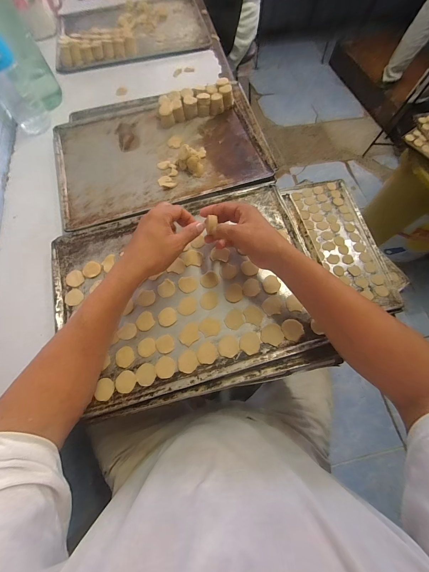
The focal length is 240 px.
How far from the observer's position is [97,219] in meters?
0.50

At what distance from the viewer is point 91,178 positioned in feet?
1.79

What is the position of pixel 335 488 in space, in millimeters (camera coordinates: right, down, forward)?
(141, 236, 283)

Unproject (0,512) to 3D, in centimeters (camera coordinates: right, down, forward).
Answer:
(-18.0, 19.0, 20.3)

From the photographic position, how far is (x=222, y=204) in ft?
1.32

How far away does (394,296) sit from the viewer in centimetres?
69.1

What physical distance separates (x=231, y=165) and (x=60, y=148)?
16.14 inches

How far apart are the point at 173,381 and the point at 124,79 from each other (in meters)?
0.86

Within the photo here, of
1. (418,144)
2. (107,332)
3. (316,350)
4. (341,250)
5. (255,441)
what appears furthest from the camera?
(418,144)

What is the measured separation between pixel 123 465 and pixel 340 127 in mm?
2454

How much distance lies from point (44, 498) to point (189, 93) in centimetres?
78.8

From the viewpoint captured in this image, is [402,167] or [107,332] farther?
[402,167]

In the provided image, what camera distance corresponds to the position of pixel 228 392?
1122mm

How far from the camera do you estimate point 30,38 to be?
56.4cm

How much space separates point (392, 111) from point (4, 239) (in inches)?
95.57

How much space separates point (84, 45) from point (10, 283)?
2.410 ft

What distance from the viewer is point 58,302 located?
0.42 meters

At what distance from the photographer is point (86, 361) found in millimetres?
306

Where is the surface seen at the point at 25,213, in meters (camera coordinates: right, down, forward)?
(-0.419, -0.160, 0.537)

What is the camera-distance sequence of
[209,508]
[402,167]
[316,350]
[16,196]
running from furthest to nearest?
[402,167]
[16,196]
[316,350]
[209,508]

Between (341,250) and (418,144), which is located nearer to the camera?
(341,250)

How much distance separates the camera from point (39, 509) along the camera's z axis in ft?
0.75
